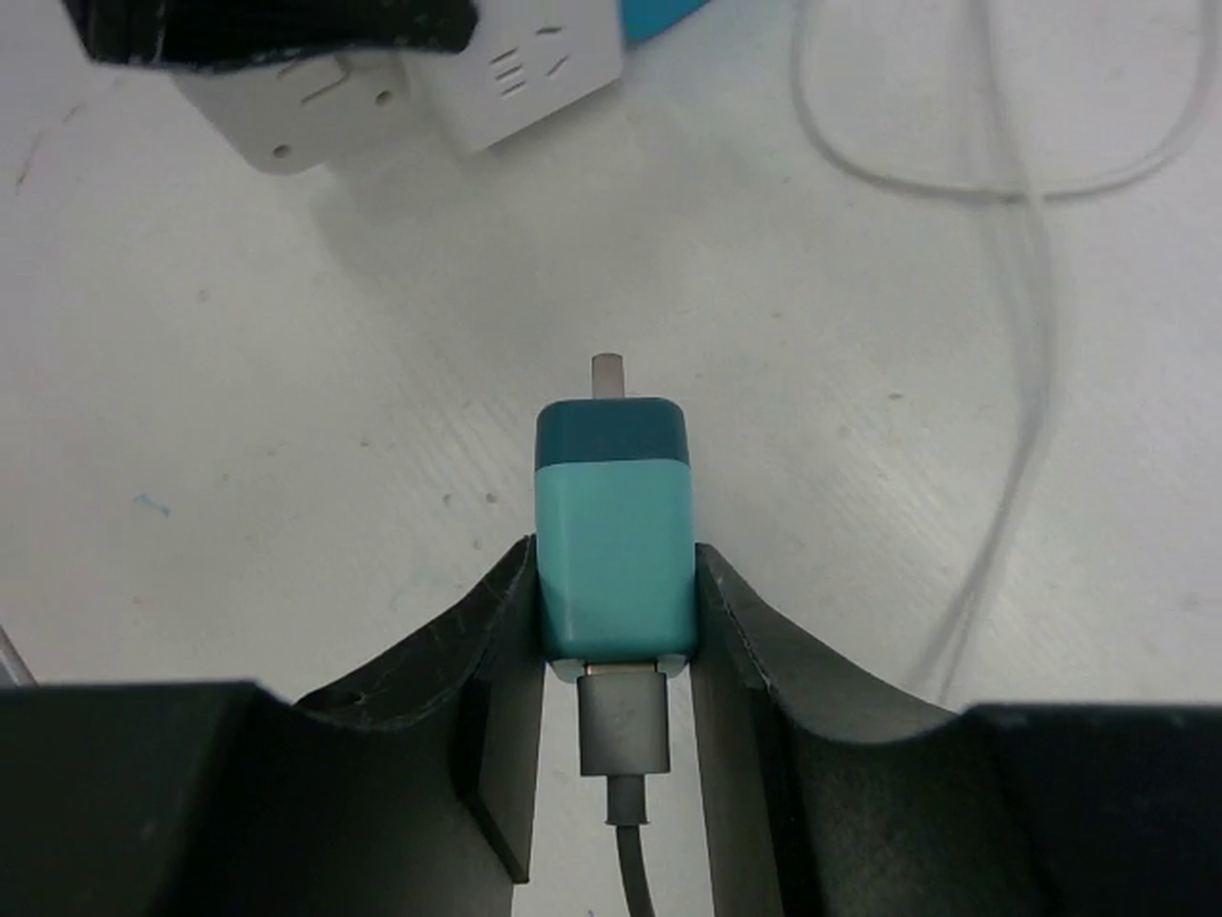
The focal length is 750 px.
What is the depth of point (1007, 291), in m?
0.226
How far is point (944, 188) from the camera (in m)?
0.230
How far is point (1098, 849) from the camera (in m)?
0.030
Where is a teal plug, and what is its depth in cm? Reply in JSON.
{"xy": [613, 469], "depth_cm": 12.1}
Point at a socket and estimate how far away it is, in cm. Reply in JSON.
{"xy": [537, 56], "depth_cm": 20.7}
